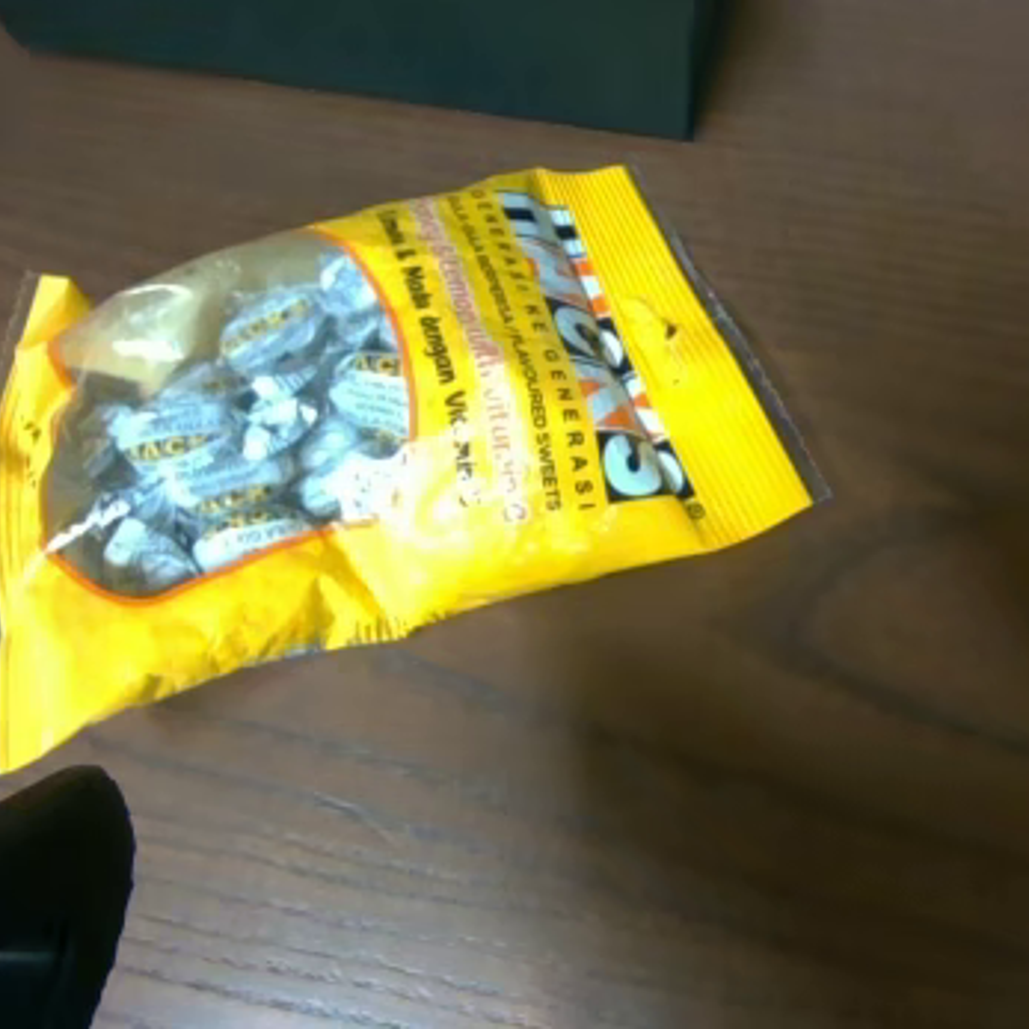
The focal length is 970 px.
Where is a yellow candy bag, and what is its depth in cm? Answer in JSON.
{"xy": [333, 407], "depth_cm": 19.1}
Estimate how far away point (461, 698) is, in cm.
20.4
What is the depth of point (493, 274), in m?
0.205
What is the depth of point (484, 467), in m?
0.187
